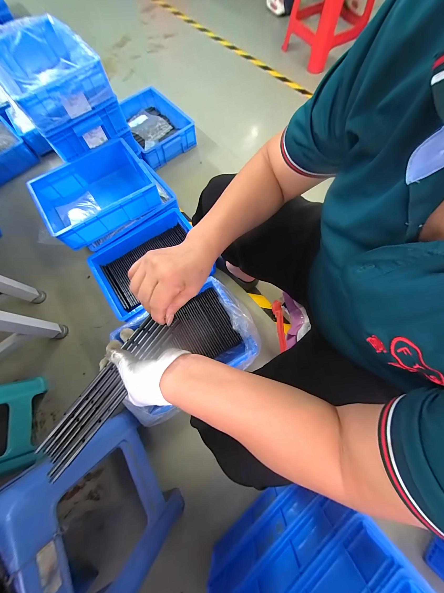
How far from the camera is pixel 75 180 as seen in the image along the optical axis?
0.89 meters

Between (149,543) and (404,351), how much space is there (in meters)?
0.65

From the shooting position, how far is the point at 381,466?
0.18 m

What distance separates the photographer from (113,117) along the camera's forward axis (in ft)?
2.78

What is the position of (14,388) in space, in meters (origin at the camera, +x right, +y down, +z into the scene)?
(-0.672, 0.296, 0.664)

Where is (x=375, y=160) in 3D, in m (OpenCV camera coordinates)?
(0.134, -0.119, 0.180)

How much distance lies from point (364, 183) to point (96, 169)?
1068 mm

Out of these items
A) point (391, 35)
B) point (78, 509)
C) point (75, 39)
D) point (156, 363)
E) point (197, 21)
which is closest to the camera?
point (391, 35)

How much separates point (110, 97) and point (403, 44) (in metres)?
1.03

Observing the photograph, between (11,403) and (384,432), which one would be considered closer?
(384,432)

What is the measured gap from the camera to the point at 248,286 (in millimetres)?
806

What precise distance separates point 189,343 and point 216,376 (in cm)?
48.7

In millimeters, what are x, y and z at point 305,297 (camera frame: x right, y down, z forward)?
(194, 2, 479)

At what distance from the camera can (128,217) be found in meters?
0.83

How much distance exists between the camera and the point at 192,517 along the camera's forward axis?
0.61 meters

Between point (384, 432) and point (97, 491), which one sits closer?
point (384, 432)

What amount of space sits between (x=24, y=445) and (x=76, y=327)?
1.243ft

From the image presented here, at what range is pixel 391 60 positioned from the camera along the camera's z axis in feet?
0.51

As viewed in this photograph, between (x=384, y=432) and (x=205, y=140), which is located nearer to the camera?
(x=384, y=432)

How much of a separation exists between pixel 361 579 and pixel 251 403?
34.9cm

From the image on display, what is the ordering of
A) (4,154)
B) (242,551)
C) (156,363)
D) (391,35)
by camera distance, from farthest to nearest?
(4,154), (242,551), (156,363), (391,35)

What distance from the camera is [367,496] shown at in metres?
0.19

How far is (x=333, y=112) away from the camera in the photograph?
214 mm
